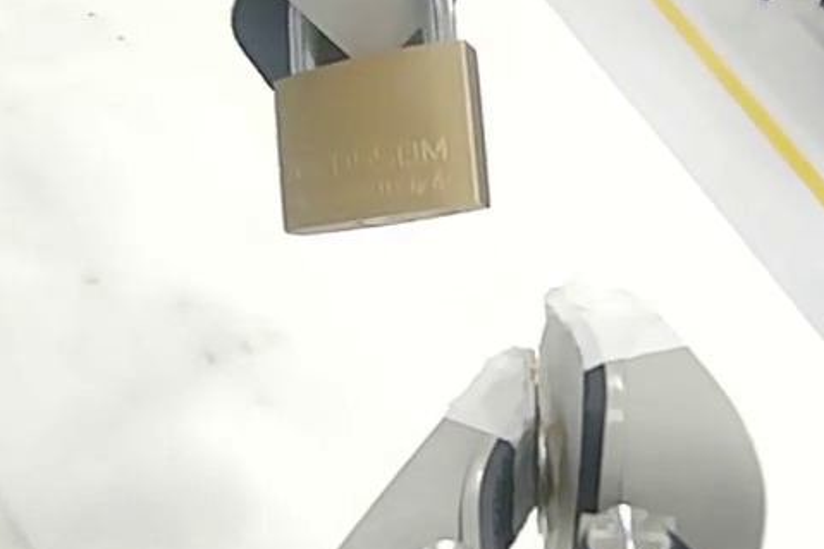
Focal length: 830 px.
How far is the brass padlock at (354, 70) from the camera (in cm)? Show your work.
Real span ≈ 4.5 cm
Edges: (286, 76), (474, 60)
Span in pixels = √((474 − 286)² + (76 − 60)²) = 189 px
Depth = focal length × real span ÷ span in pixels = 830 × 4.5 ÷ 189 = 19.8 cm
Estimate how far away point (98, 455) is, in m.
0.324
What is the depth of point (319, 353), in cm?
38.9
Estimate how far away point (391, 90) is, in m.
0.186
